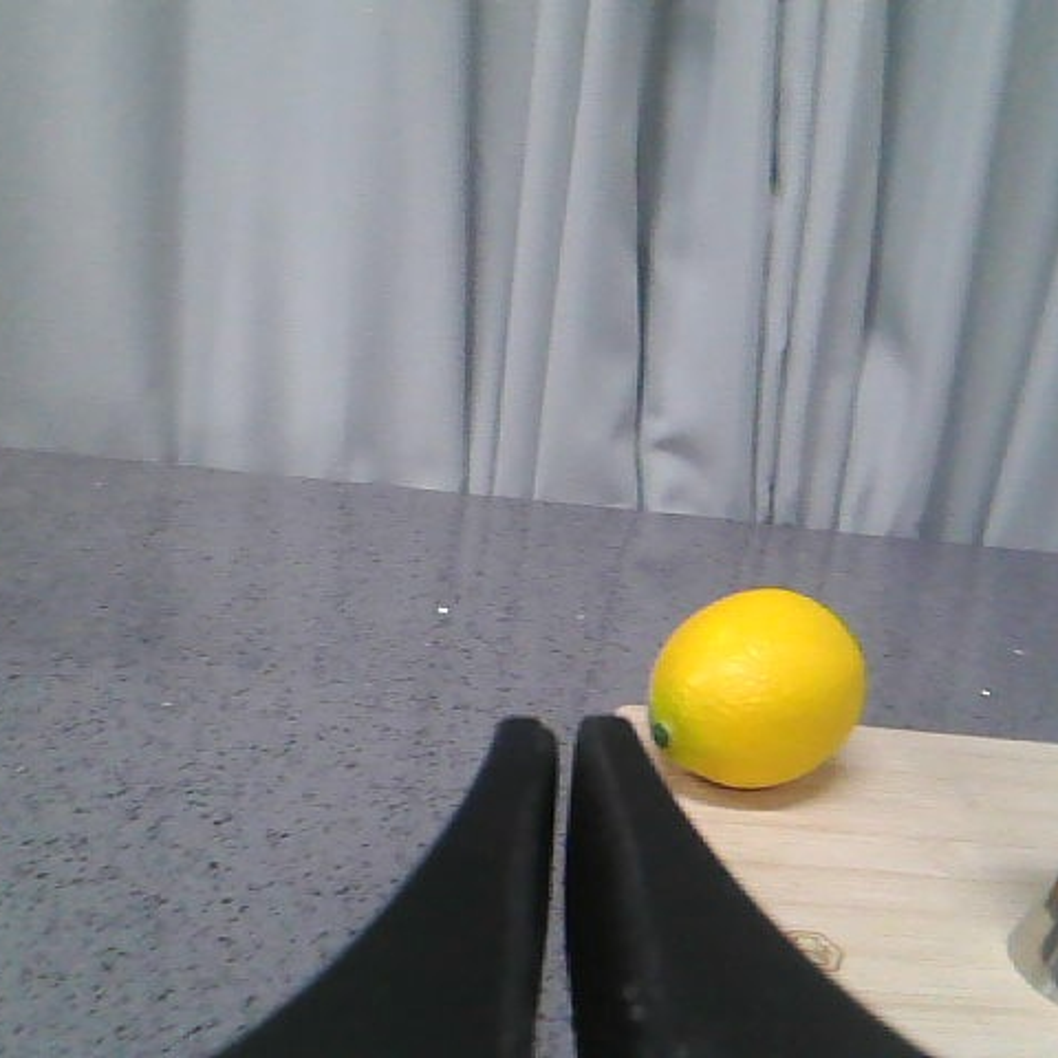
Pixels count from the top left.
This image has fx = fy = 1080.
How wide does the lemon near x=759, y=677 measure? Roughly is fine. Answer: 8 cm, roughly.
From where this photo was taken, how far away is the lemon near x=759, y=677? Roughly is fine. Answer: The depth is 37 cm.
